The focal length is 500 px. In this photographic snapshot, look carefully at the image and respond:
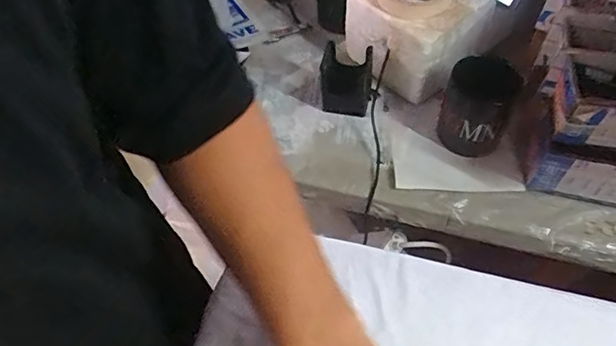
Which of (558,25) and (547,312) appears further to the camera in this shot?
(558,25)

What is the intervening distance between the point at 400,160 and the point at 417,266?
0.796 ft

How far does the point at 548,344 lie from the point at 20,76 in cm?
106.5

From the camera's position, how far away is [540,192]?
1.905 feet

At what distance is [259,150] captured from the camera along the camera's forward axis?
1.135ft

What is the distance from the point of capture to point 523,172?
577 mm

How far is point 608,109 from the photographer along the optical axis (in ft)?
1.512

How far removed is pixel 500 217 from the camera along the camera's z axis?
569 millimetres

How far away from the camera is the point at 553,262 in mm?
572

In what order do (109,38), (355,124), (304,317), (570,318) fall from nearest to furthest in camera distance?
(304,317) → (570,318) → (355,124) → (109,38)

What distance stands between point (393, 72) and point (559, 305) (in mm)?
375

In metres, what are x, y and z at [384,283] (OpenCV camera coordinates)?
(0.060, 0.086, 0.393)

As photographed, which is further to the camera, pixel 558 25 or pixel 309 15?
pixel 309 15

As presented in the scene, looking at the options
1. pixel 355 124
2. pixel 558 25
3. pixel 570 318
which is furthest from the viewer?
pixel 355 124

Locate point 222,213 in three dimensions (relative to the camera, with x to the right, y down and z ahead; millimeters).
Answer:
(-58, 27, 342)

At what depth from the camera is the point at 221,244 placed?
358 millimetres

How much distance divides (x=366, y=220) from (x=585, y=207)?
0.827ft

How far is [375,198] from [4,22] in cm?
89.4

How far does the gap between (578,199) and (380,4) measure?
0.331 m

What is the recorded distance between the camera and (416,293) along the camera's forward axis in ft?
1.274

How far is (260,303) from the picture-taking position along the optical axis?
322 mm

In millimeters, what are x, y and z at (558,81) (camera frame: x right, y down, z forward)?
(269, -99, 530)

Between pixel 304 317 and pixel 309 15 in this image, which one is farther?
pixel 309 15
